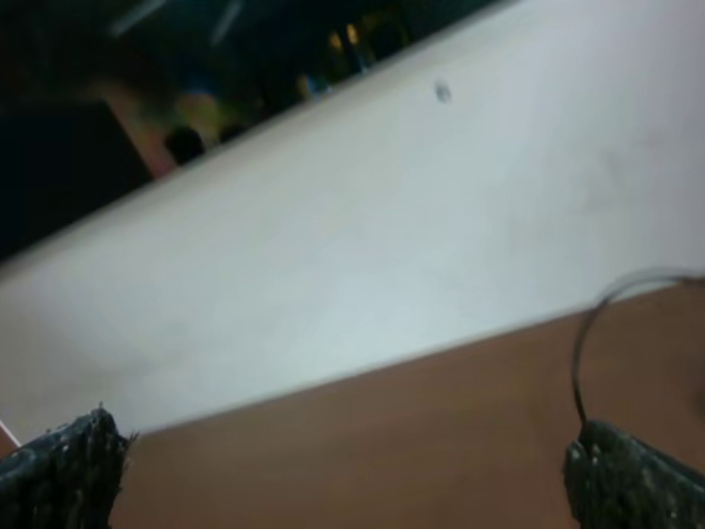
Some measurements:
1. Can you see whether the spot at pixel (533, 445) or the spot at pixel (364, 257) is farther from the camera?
The spot at pixel (364, 257).
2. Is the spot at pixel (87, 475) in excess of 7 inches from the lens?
No.
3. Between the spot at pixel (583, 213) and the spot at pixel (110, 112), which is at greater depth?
The spot at pixel (110, 112).
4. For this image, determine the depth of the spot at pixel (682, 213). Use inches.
22.5 inches.
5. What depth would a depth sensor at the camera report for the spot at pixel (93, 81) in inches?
28.5 inches.
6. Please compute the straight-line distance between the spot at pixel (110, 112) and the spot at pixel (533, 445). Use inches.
29.1 inches.
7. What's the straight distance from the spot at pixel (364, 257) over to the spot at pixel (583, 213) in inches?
11.4 inches.
